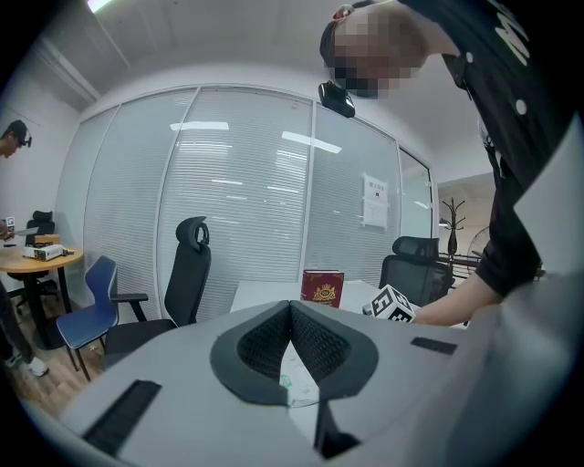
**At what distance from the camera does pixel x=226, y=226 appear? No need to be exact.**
About 89 cm.

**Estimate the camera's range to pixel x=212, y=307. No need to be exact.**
About 86 cm.

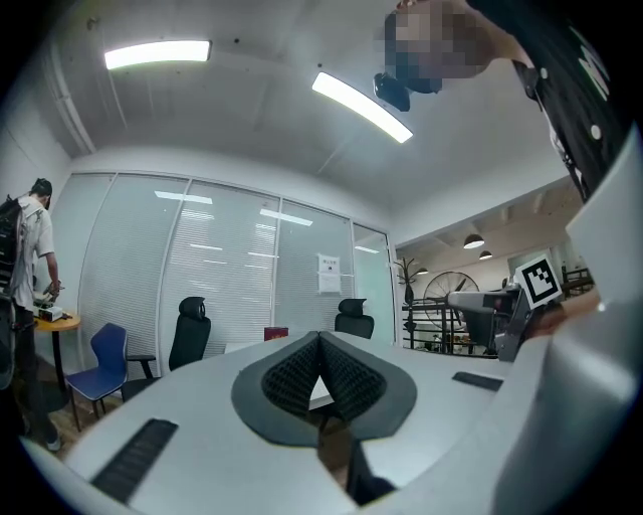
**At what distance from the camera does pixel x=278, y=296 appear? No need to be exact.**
About 151 cm.

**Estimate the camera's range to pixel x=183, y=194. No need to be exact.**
About 123 cm.

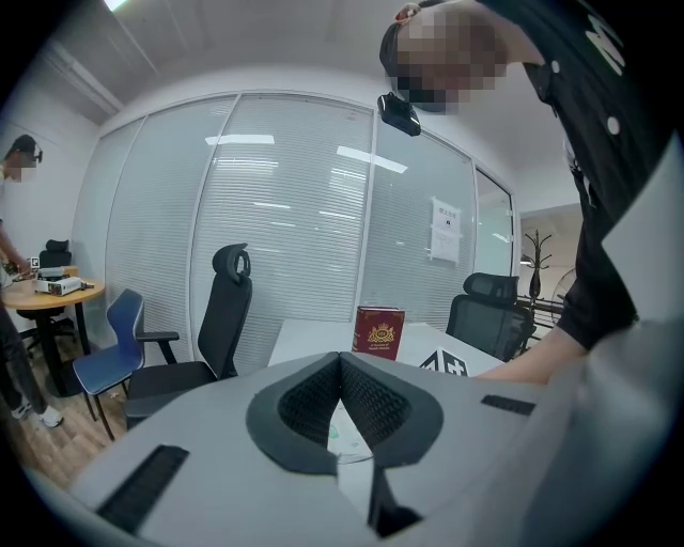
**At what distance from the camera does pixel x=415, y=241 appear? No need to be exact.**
About 108 cm.

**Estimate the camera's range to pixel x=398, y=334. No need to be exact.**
About 51 cm.

